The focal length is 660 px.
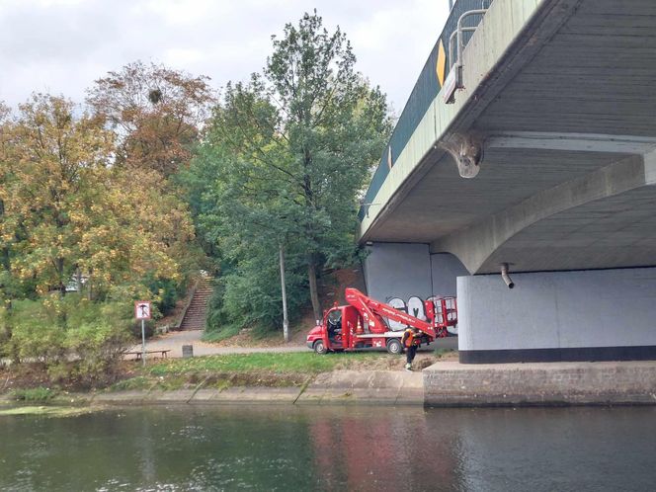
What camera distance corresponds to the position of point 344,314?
78.4ft

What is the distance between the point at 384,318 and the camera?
2541cm

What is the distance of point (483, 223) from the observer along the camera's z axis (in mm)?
18734

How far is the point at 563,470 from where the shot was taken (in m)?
12.2

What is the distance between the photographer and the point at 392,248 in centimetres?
2934

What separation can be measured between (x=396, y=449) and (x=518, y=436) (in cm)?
298

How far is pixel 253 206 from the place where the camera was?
27.2 meters

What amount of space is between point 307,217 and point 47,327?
1049 centimetres

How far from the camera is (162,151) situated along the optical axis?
44781mm

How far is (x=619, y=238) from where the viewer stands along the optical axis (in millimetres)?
15609

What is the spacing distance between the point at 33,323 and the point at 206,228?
14.2 meters

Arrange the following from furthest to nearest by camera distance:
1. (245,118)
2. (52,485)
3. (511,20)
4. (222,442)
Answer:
(245,118)
(222,442)
(52,485)
(511,20)

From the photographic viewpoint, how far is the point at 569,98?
754 cm

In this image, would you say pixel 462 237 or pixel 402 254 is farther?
pixel 402 254

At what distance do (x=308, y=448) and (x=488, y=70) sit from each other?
10.3 metres

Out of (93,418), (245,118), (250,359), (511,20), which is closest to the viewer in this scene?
(511,20)

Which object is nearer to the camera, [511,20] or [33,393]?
[511,20]

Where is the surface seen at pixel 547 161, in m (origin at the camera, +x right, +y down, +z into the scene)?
(3.58, -1.38, 10.83)

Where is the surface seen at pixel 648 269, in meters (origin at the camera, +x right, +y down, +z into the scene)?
(9.72, 0.70, 20.16)

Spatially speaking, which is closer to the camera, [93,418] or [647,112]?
[647,112]

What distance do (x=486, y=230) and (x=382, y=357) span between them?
6.32 metres

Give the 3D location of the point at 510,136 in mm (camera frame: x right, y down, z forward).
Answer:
(2568, -1538, 9367)

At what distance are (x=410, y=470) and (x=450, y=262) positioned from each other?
17932 mm
